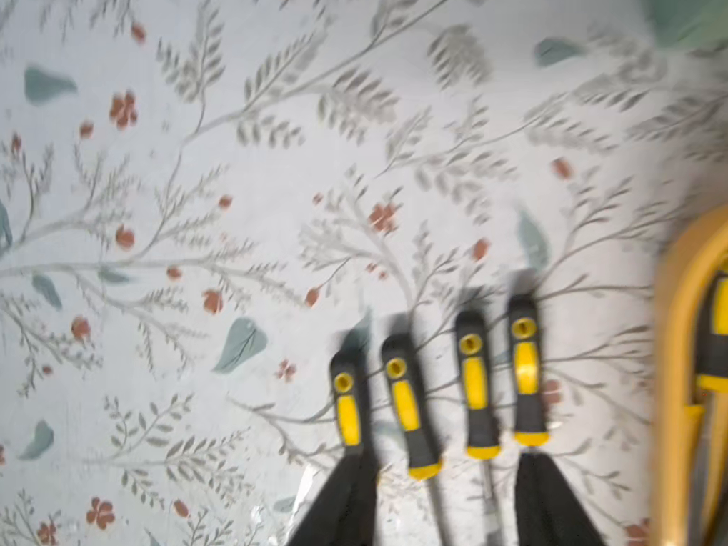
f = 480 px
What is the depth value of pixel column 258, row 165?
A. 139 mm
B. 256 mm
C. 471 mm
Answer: B
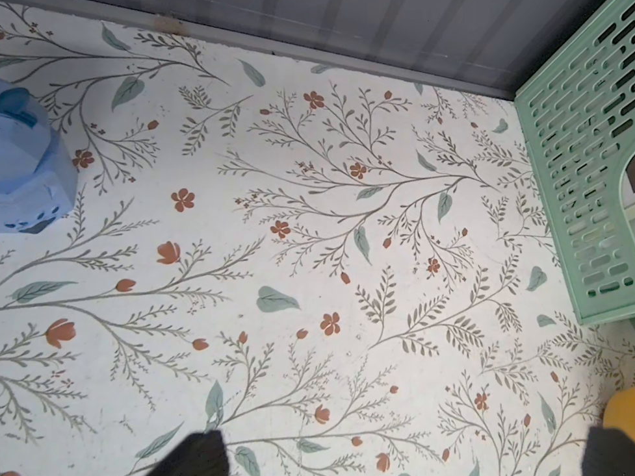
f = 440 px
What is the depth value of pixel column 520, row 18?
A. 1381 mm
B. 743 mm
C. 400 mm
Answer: C
